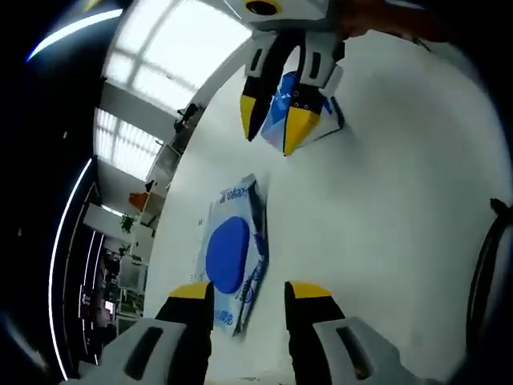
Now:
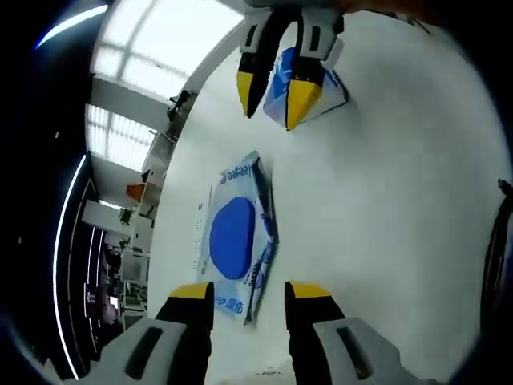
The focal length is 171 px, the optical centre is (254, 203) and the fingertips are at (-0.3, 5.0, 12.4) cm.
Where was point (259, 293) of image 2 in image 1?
[249, 307]
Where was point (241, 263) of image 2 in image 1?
[234, 279]
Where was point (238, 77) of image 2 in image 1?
[241, 101]
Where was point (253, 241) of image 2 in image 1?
[246, 258]
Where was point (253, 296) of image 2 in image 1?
[243, 309]
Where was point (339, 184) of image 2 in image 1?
[332, 204]
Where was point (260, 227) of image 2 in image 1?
[252, 246]
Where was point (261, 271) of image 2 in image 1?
[251, 287]
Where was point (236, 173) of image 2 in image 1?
[234, 194]
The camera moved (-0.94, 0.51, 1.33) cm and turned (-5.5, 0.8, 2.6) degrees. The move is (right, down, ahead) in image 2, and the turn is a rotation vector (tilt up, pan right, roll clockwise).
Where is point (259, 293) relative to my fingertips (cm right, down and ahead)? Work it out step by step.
Match in image 1: (249, 307)
Lens distortion: too large to triangulate
Estimated depth ≈ 17.7 cm
Right of the camera ≈ 0.7 cm
Down from the camera ≈ 10.3 cm
Offset = (right, down, depth) − fingertips = (0.7, 10.3, 17.7) − (-0.3, 5.0, 12.4) = (1.0, 5.3, 5.3) cm
Would the fingertips close on that exact spot? no
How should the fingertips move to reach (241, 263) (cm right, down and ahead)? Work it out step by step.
Match in image 1: (234, 279)
Lens distortion: small
With the camera's turn undone = (234, 279) rotated by (5.5, -0.8, -2.6) degrees = (235, 261)
Parallax in x = 235 − 241 = -6 px, too small to triangulate
Estimated depth ≈ 19.7 cm
Right of the camera ≈ -1.5 cm
Down from the camera ≈ 7.2 cm
Offset = (right, down, depth) − fingertips = (-1.5, 7.2, 19.7) − (-0.3, 5.0, 12.4) = (-1.2, 2.2, 7.3) cm
Would the fingertips close on that exact spot? no
